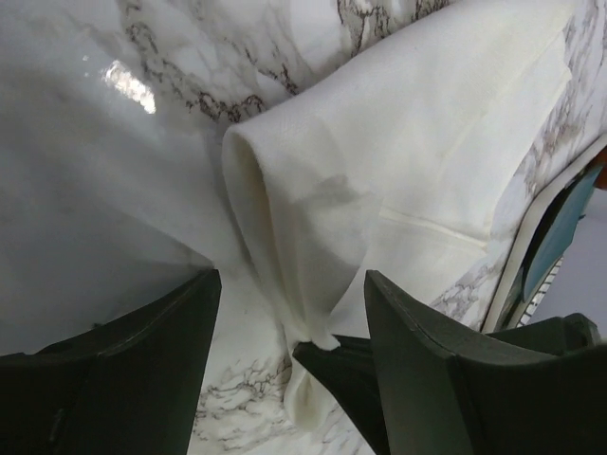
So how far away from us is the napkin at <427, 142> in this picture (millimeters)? 198
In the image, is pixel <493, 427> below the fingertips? yes
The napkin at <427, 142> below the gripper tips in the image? no
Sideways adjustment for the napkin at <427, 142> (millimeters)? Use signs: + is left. -71
